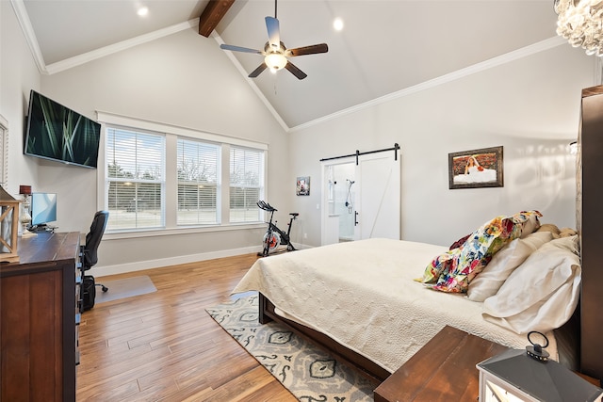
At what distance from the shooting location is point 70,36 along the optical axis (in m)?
3.14

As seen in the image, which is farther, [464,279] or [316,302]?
[316,302]

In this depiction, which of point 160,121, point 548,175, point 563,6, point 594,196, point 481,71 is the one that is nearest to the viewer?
point 594,196

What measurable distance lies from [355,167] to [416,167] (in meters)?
1.24

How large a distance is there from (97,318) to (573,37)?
4.42m

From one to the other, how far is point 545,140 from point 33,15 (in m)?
5.94

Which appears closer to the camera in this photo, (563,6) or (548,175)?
(563,6)

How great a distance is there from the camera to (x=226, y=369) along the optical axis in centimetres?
179

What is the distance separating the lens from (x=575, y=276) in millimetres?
980

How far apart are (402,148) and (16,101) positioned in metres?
4.93

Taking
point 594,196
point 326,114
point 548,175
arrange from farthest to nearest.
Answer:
point 326,114, point 548,175, point 594,196

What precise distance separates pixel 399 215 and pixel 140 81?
5.00m

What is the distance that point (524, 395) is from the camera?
60 cm

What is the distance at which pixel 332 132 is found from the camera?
17.5ft

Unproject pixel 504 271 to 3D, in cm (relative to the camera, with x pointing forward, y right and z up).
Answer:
(128, 108, -38)

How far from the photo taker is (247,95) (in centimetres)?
547

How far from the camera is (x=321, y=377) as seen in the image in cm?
168

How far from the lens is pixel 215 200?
516 cm

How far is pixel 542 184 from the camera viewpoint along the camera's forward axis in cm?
286

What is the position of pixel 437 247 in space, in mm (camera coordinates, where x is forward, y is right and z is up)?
(2840, 1601, -543)

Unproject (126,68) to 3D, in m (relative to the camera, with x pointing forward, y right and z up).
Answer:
(4.00, -2.90, 2.20)

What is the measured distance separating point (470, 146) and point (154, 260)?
538 cm

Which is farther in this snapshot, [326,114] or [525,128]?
[326,114]
